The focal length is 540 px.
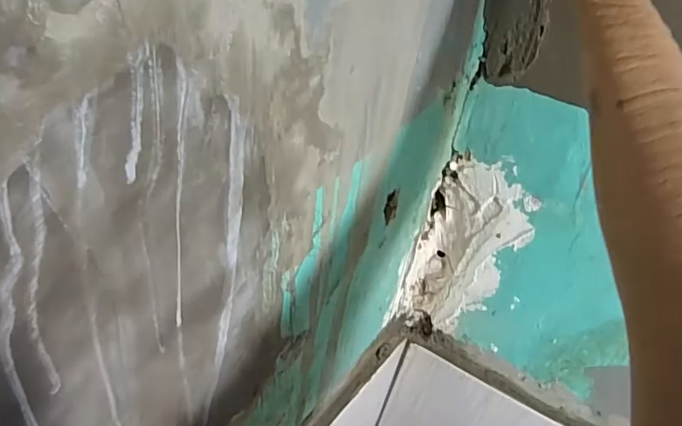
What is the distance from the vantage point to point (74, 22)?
13.2cm

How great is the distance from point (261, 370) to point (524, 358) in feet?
1.25

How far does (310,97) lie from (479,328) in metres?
0.46

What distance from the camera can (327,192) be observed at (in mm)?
335

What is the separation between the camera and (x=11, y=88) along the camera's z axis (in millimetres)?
123

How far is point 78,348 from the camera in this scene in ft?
0.64

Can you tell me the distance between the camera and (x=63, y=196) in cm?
15.9

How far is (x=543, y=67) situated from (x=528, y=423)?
0.46 m

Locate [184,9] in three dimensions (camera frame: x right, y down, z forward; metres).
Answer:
(-0.053, -0.068, 0.167)

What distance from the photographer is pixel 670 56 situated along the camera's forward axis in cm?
25.6

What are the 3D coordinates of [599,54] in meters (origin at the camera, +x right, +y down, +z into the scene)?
(0.151, -0.091, 0.278)

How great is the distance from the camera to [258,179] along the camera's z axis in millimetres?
258

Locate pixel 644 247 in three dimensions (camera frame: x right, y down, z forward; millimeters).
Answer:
(153, 19, 241)

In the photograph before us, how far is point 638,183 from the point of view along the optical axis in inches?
9.67

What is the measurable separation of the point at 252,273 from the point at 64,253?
135 mm

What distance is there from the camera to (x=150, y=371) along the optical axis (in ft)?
0.81
